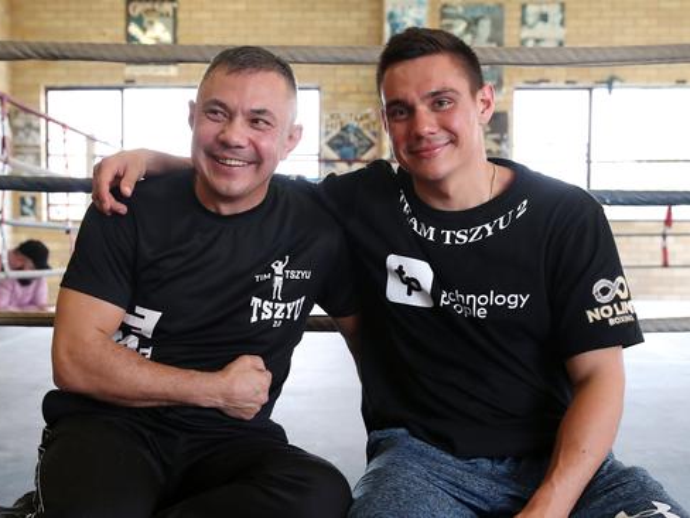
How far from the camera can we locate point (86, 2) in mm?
8289

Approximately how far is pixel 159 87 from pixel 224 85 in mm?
7630

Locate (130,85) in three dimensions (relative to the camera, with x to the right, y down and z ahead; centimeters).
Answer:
(-247, -200, 840)

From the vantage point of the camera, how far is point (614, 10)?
328 inches

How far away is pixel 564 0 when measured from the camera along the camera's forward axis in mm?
8302

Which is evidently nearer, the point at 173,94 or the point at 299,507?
the point at 299,507

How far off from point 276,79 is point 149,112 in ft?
25.2

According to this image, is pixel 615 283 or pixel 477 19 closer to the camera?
pixel 615 283

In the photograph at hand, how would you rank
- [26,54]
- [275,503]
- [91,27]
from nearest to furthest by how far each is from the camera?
[275,503], [26,54], [91,27]

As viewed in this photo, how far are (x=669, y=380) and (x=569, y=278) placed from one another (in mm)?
1879

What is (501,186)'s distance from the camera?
1262mm

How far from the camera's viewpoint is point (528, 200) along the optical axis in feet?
4.02

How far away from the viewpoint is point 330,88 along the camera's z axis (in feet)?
27.4

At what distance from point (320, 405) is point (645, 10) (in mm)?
7632

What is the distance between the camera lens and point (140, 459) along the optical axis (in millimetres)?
1117

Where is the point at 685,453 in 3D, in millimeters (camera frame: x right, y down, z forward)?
(814, 466, 1822)

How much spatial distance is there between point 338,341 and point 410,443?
105 inches

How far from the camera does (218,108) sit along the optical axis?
121 cm

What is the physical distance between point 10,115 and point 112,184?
785 cm

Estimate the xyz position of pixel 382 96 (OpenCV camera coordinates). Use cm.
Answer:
(6, -27, 124)

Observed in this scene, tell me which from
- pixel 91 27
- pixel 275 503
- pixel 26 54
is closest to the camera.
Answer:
pixel 275 503

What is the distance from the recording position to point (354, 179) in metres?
1.35

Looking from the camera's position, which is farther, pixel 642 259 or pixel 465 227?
pixel 642 259
